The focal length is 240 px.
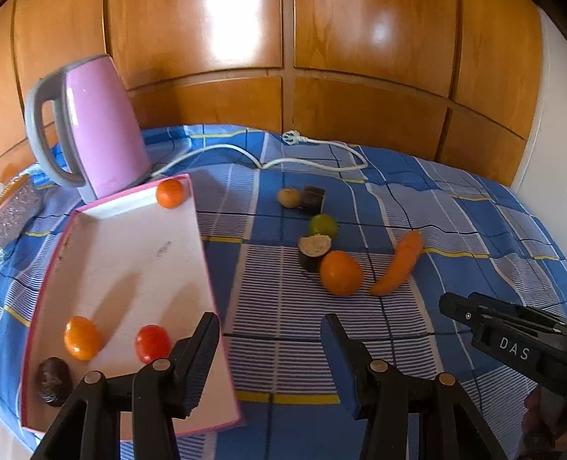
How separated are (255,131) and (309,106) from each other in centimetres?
12.4

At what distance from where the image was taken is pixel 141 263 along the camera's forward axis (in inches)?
8.50

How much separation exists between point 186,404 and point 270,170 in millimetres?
314

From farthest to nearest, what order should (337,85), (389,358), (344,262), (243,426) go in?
(337,85)
(344,262)
(389,358)
(243,426)

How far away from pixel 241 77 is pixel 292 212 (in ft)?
1.05

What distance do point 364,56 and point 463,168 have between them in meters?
0.39

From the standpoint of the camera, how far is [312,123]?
475mm

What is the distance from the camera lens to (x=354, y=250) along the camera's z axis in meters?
0.25

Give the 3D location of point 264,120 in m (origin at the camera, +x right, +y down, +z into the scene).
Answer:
(-0.036, -0.230, 0.470)

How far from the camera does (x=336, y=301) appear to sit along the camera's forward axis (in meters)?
0.20

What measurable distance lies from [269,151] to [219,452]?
0.43m

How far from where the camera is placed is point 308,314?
187 millimetres

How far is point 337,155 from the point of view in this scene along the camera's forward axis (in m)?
0.41

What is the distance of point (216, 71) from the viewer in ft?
1.30

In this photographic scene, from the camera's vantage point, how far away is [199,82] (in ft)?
1.33

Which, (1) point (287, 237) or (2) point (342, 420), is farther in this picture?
(1) point (287, 237)

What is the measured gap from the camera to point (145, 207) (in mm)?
288

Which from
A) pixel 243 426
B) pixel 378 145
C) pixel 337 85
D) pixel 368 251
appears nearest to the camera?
pixel 243 426

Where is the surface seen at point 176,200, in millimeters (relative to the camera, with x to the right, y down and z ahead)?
(-131, -39, 276)

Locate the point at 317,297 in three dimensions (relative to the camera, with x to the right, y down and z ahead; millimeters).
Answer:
(30, 58, 201)

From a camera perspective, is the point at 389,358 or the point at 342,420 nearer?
the point at 342,420

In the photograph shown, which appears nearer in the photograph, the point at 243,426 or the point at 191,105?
the point at 243,426

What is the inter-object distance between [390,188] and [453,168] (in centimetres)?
29.1
